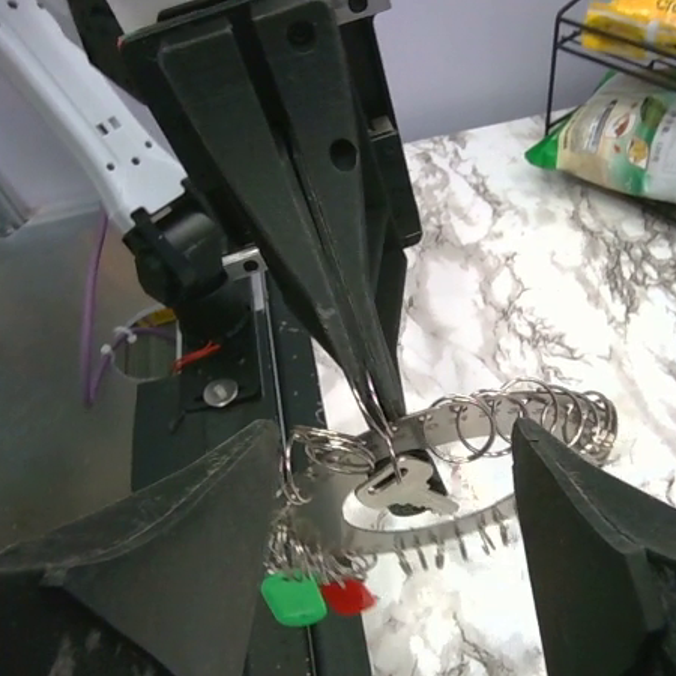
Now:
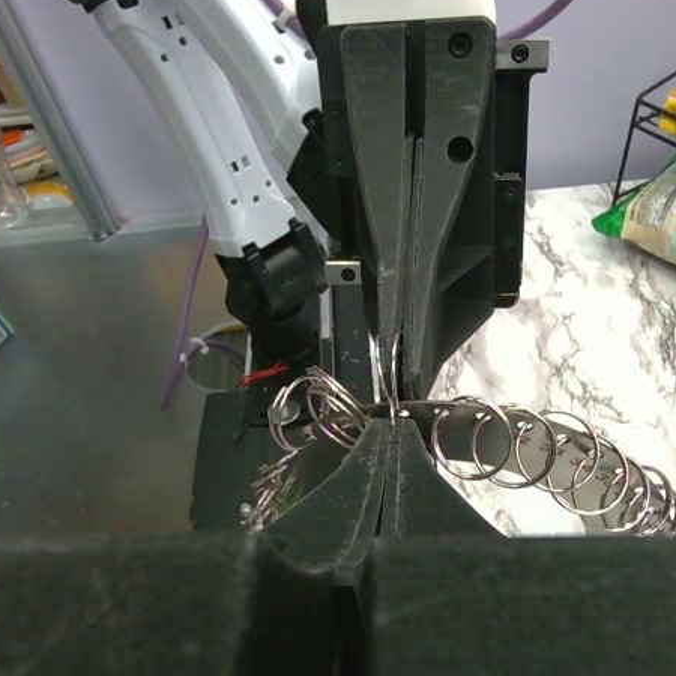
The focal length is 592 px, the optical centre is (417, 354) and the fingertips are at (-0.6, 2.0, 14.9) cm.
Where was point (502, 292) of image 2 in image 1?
[406, 234]
